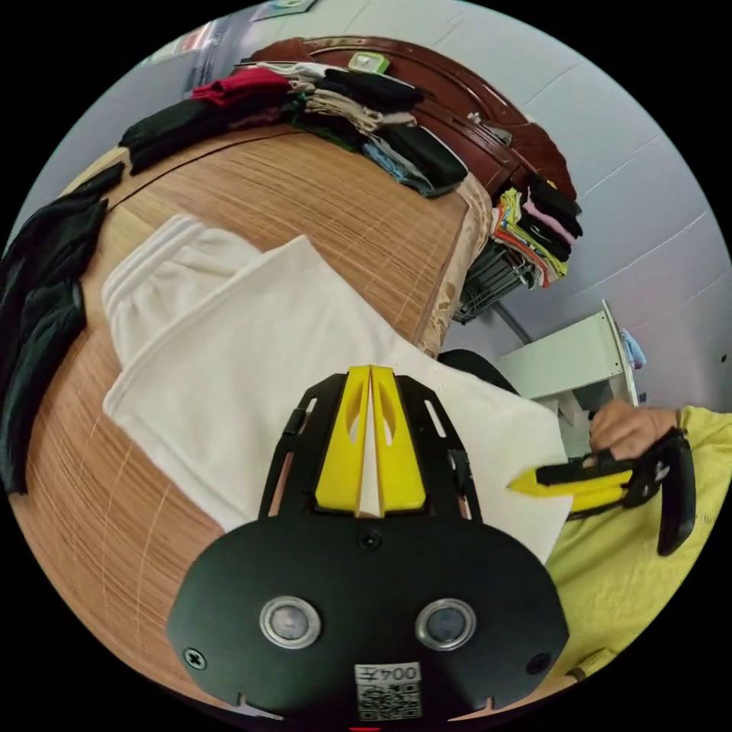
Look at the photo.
Input: Estimate the camera's range to the spot at pixel x=277, y=289. Answer in mm.
Output: 242 mm
Input: Which has more distance from the camera: the spot at pixel x=181, y=335 or the spot at pixel x=319, y=287?
Output: The spot at pixel x=319, y=287
Input: Work out how far the spot at pixel x=399, y=195 is from the camera's viewpoint. Answer in mm.
Output: 508 mm
Input: Tell me the distance between the spot at pixel x=181, y=335 and the spot at pixel x=184, y=325. Answer in mm.
Output: 13 mm
Input: Does the spot at pixel x=220, y=338 lie beyond 430 mm of the camera? Yes or no?
Output: No
Input: I'd like to know the distance between the spot at pixel x=277, y=289 and the spot at pixel x=220, y=338. Answer in mm.
Output: 91 mm
Input: the spot at pixel x=184, y=325 vs the spot at pixel x=419, y=306, which is further away
Output: The spot at pixel x=419, y=306
